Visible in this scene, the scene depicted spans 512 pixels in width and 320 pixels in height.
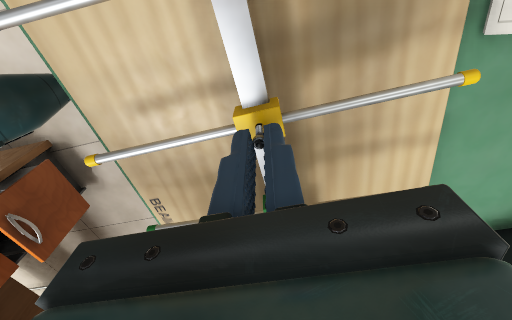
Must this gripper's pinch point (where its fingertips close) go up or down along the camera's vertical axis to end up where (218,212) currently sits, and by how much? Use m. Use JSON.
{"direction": "down", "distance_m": 0.033}

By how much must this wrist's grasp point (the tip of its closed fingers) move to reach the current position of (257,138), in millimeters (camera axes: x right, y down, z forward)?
(-1, 0, -6)

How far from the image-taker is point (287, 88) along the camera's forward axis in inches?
8.44

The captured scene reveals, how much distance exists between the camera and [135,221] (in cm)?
160.5

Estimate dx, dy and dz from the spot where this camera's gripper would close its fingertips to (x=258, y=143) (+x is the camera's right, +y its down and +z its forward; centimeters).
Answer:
(-0.1, 0.3, -0.2)

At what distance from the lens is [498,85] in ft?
0.733

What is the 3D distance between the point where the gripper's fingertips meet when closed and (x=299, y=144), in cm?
10.5

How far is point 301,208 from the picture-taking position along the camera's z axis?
2.56 inches

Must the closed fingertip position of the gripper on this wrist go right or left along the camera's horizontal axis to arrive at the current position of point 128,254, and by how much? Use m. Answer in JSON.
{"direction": "left", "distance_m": 0.039}

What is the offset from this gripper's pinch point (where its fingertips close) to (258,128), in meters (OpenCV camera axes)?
(-0.001, -0.009, 0.009)

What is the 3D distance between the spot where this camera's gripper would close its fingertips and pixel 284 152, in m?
0.042

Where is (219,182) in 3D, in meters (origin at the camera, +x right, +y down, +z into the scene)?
(-0.017, 0.010, 0.106)

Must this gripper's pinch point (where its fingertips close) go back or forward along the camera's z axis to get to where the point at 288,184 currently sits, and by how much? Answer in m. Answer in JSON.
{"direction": "back", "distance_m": 0.059}

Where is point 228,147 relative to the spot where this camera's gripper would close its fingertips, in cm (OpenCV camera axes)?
(-3.2, 0.0, 9.8)

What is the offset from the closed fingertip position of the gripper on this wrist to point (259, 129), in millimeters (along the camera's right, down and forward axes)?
(0, -8, 8)

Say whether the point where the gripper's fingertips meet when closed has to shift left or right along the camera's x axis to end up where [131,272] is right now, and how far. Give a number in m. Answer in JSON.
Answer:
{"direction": "left", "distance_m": 0.035}

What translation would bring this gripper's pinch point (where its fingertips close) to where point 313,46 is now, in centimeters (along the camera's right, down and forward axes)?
(4.6, -8.2, 4.2)

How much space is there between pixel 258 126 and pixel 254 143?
0.070 feet
